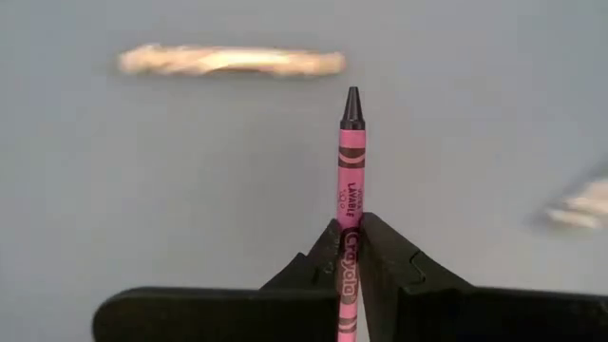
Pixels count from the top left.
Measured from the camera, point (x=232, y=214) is 13.8 centimeters away.
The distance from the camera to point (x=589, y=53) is 15.7 centimeters.
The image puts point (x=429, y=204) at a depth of 15.4 centimeters.
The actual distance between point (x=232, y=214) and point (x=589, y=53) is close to 19.7 centimeters.
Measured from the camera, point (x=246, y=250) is 14.1 centimeters away.
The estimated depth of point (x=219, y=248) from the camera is 13.9 centimeters.
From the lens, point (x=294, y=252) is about 14.5 centimeters away.
